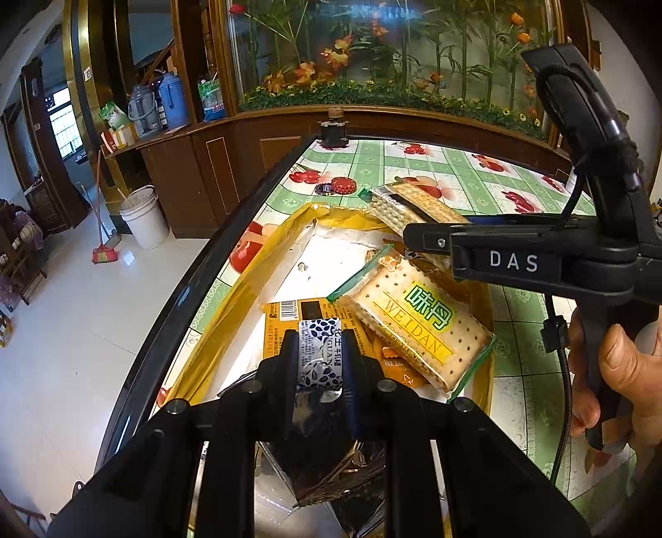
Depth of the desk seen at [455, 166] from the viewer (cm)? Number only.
45.0

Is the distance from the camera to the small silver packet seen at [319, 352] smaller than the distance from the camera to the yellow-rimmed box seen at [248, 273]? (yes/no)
yes

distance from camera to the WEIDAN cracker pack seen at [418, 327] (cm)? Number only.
14.0

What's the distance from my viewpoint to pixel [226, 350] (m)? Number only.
0.177

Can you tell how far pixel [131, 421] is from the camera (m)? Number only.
0.139

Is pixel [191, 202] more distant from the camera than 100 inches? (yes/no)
no

